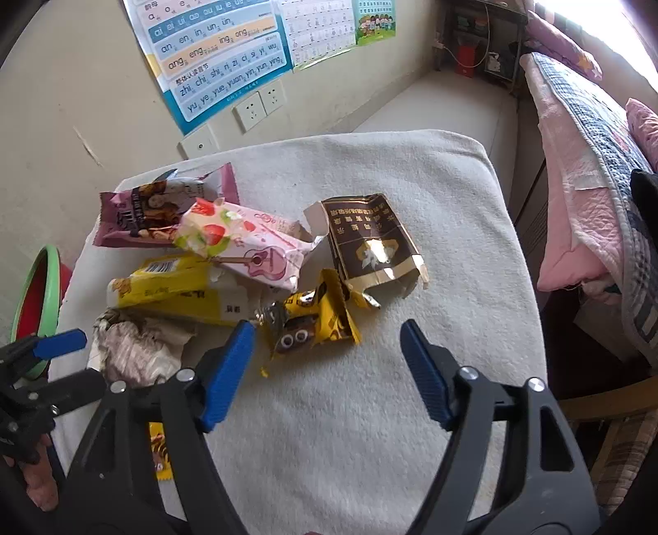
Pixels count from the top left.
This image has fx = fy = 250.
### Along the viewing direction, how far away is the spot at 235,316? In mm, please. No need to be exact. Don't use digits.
One hundred forty-five millimetres

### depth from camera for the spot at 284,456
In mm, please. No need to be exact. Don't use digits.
One hundred twenty millimetres

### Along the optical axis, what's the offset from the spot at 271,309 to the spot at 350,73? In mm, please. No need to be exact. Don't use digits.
Six hundred seventy-seven millimetres

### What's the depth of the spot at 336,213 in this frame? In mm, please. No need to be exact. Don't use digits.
One hundred seventy-six millimetres

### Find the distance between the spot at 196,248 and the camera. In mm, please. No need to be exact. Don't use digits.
One hundred twenty-one millimetres

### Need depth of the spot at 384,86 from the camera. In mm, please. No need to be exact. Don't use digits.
One thousand fifty-four millimetres

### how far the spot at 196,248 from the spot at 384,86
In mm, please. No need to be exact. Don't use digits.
One thousand three hundred twenty-six millimetres

